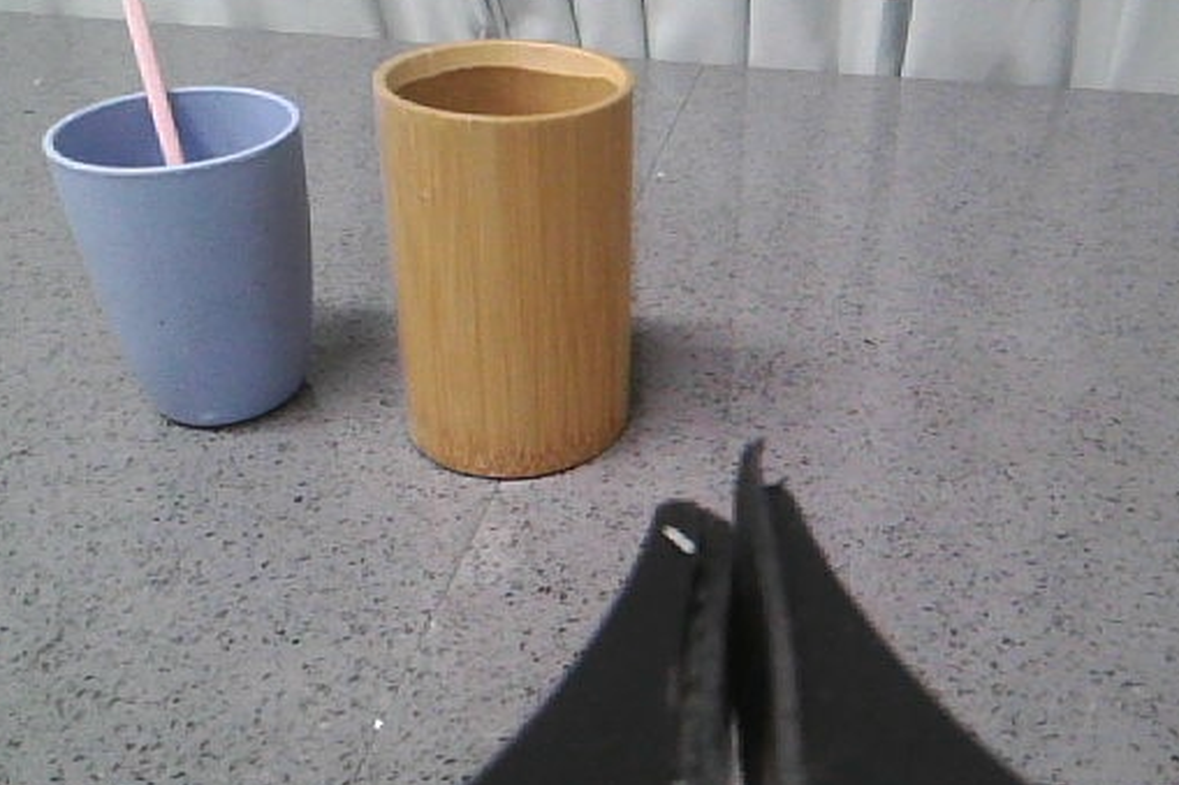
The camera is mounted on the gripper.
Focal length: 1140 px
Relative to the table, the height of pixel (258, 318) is 4.4 centimeters.
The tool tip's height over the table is 16.4 centimeters.
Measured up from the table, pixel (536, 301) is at 6.9 centimeters.
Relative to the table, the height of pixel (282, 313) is 4.2 centimeters.
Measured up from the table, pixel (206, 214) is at 8.8 centimeters.
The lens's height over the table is 24.7 centimeters.
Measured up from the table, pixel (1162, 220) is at 0.0 centimeters.
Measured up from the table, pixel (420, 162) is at 11.4 centimeters.
